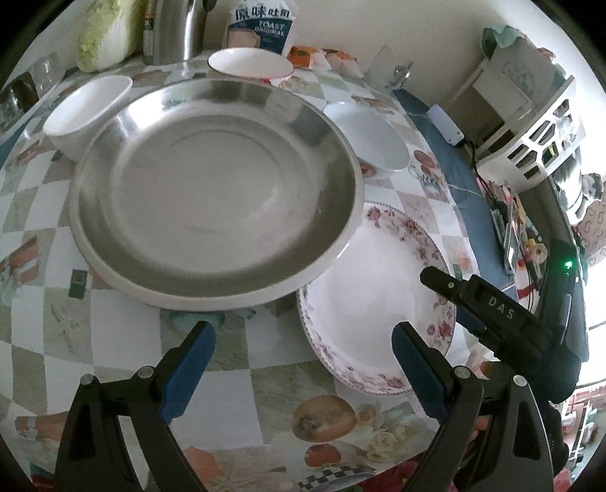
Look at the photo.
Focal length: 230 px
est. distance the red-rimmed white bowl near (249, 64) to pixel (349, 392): 41.6 centimeters.
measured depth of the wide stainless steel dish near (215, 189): 17.1 centimeters.
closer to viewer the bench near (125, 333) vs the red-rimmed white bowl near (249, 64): The bench.
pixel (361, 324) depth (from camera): 19.6 centimeters.
